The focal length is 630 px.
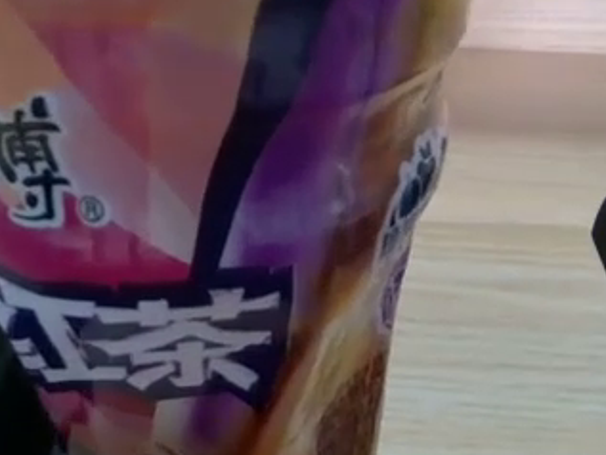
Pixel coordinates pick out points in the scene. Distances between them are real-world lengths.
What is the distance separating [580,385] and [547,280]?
56 millimetres

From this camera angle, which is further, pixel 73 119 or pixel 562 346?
pixel 562 346

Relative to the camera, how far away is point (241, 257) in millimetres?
56

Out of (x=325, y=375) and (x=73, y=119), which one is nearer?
(x=73, y=119)

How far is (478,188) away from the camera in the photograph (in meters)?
0.318

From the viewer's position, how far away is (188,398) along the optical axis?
70mm

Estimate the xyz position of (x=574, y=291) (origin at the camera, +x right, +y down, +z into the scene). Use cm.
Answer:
(11.2, 2.6, 25.6)

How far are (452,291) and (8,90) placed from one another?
229 millimetres

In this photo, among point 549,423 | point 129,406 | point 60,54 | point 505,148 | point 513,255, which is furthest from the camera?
point 505,148

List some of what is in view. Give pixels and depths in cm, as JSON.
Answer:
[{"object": "tea bottle", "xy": [218, 247], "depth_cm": 5.5}]

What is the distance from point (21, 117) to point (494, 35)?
1.482ft

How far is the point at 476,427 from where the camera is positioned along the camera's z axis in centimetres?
20.4

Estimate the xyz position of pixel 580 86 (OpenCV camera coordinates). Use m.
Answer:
(0.181, -0.092, 0.410)

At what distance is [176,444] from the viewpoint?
0.076 metres

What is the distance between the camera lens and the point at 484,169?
13.12 inches

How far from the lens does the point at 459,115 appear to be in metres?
0.381

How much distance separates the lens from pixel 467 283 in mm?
260
